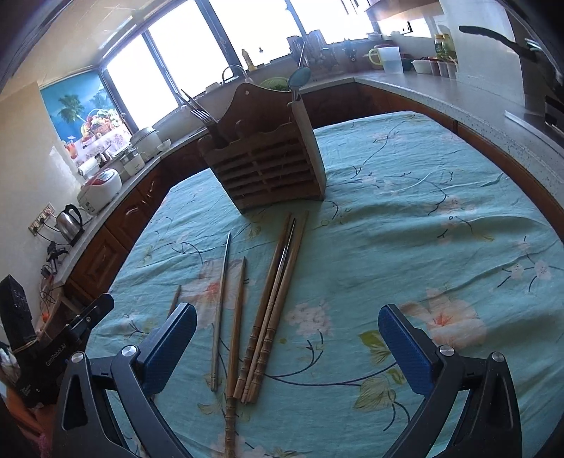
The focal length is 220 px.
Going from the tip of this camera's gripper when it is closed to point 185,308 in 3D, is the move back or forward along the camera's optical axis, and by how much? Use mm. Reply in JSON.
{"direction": "back", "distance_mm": 32}

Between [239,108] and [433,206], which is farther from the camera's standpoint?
[239,108]

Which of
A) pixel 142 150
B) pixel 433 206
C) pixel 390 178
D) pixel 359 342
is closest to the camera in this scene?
pixel 359 342

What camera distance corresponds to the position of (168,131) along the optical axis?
1.676 meters

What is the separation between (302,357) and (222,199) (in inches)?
12.90

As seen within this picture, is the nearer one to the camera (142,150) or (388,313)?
(388,313)

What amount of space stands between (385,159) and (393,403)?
32.0cm

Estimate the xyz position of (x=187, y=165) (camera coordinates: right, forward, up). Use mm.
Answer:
(-702, 1365, 539)

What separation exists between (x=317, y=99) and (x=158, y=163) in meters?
1.167

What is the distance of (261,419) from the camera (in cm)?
12.5

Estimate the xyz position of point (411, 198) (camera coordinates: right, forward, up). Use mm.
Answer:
(148, 221, 50)

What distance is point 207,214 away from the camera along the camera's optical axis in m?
0.380

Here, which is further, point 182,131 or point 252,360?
point 182,131

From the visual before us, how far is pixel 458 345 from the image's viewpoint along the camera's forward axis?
0.345 ft

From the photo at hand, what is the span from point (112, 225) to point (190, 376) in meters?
1.116

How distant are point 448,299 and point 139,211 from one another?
142.3cm

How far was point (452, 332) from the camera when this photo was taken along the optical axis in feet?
0.374

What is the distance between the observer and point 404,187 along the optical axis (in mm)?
239

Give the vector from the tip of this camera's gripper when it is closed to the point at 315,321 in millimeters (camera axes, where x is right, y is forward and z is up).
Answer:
(23, 42, -31)

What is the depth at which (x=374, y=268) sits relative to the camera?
0.183m

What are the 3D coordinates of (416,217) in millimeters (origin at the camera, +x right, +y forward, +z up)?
(138, 200, 25)

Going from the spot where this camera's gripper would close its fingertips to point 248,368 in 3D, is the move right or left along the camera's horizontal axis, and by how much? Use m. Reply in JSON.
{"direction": "left", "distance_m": 0.033}

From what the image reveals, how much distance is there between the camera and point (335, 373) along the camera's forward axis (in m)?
0.134

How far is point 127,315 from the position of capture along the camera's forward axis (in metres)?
0.278

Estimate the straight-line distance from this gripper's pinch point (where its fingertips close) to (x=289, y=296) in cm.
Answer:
7.0

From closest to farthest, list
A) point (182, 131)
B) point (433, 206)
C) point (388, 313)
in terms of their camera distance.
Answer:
point (388, 313), point (433, 206), point (182, 131)

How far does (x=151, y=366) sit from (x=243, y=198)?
0.277 meters
